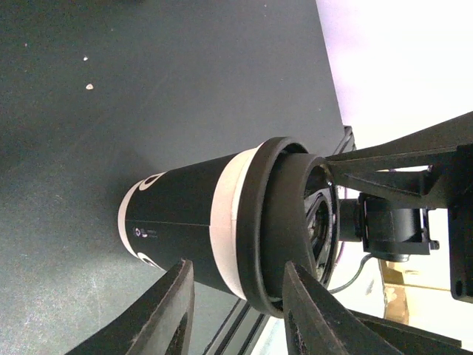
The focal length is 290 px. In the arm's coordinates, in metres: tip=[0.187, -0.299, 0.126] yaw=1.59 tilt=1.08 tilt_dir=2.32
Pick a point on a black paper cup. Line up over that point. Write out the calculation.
Black paper cup: pixel (185, 222)
Where the gripper would land: (69, 258)
Error right in the image ≈ 0.018 m
Error up in the image ≈ 0.021 m
Image right, in the arm's axes = (cos(yaw), sin(yaw)) = (cos(1.59), sin(1.59)) = (-0.019, 1.000)
Image up, in the arm's axes = (-sin(yaw), cos(yaw)) = (-1.000, -0.019)
Move = error right × image right + error up × image up = 0.018 × (-0.019, 1.000) + 0.021 × (-1.000, -0.019) = (-0.021, 0.018) m
Goal = tip + move = (0.187, -0.299) + (-0.021, 0.018) = (0.166, -0.281) m
Distance to move = √((-0.021)² + 0.018²) = 0.028 m
Lined up to begin with (within 0.02 m)? 0.028 ≥ 0.02, so no
